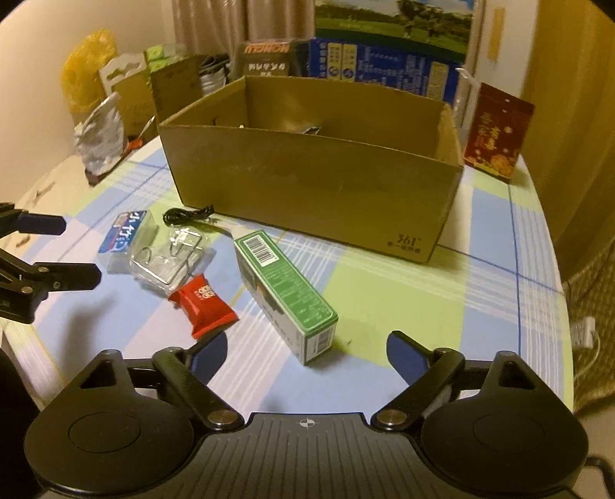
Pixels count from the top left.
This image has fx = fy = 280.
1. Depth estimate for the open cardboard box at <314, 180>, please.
295 mm
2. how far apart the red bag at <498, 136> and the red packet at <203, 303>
540 mm
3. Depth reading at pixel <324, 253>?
341 mm
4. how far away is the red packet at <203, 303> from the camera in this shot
271 mm
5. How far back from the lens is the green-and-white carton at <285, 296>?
230 mm
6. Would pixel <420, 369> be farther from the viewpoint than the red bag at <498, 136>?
no
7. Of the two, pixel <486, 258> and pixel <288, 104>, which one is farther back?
pixel <288, 104>
